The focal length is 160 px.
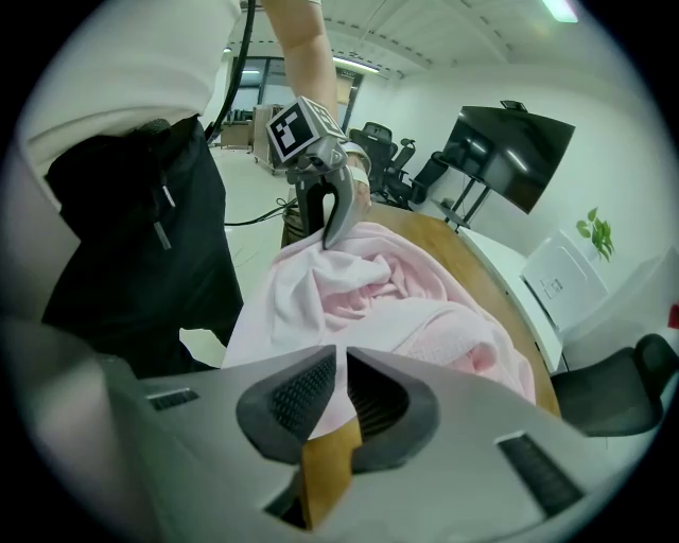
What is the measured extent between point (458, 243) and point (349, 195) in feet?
1.77

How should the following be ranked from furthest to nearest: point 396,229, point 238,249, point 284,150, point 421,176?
point 421,176 > point 238,249 > point 396,229 > point 284,150

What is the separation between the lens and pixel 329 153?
15.4 cm

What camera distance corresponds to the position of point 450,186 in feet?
5.64

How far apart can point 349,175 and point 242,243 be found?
137.5 cm

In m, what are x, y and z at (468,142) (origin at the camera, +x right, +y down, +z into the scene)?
(1.273, -1.280, 1.088)

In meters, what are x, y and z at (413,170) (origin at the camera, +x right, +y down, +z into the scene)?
(1.203, -1.672, 2.286)

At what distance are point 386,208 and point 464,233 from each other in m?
0.37

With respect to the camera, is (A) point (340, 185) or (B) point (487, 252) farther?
(B) point (487, 252)

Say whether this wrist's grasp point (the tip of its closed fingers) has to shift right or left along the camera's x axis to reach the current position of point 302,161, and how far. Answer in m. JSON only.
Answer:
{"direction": "left", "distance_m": 0.041}

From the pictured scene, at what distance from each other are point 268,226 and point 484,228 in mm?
2198

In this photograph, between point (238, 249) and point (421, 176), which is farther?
point (421, 176)

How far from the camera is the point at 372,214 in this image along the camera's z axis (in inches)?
18.37

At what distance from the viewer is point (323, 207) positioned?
23.0cm

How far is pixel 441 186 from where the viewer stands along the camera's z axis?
1847 mm

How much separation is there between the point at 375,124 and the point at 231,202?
1.88 m

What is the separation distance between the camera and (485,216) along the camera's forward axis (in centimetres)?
130.0

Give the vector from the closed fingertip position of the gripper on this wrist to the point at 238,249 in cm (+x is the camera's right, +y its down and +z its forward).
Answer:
(-84.0, -22.5, 108.1)

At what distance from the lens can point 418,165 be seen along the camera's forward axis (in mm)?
2211

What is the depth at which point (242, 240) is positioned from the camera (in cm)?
126.4

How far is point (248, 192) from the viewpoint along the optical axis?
1.87 m

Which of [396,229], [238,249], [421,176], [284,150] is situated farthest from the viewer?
[421,176]

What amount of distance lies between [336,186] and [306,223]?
0.07 m

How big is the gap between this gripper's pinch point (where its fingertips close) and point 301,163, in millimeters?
210

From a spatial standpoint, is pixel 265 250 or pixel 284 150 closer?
pixel 284 150

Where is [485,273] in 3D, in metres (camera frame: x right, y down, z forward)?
(0.482, 0.009, 0.429)
